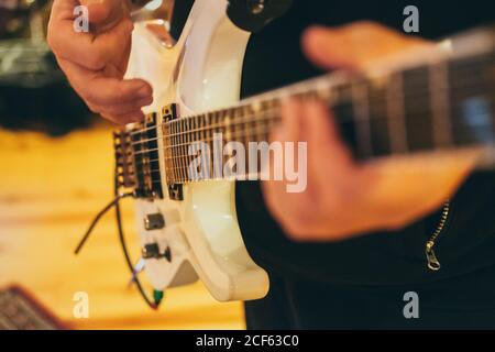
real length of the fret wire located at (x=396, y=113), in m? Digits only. 0.050
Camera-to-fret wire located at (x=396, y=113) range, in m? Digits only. 0.546
